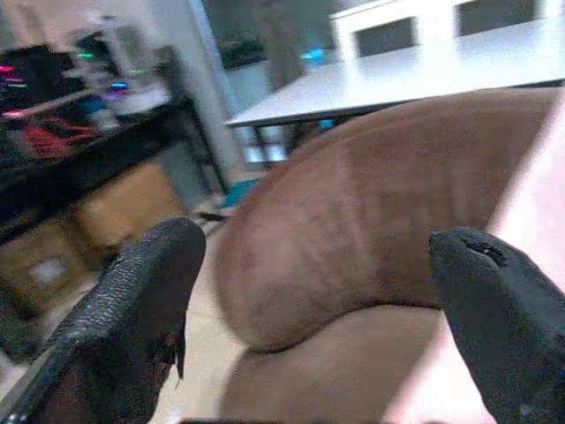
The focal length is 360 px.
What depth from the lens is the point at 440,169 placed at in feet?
2.015

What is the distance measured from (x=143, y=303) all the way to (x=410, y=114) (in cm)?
68.3

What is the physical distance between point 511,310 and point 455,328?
0.024m

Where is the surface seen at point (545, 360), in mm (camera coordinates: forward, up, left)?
(60, -25, -44)

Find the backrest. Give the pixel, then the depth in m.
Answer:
(371, 230), 0.679 m

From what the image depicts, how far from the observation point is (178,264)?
0.267 feet

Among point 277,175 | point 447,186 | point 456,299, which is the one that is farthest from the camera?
point 277,175

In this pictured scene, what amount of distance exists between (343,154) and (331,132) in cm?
7.0

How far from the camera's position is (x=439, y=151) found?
2.026ft

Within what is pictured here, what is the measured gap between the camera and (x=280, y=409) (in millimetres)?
585

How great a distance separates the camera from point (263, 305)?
66.4 centimetres

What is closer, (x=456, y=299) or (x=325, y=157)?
(x=456, y=299)

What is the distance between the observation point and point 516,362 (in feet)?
0.216

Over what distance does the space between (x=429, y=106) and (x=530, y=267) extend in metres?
0.655

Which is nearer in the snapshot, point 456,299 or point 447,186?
point 456,299

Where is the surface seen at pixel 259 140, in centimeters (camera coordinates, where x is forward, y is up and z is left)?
(104.9, 20.5, 7.2)

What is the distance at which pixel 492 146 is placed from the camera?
0.574m

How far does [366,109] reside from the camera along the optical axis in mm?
795
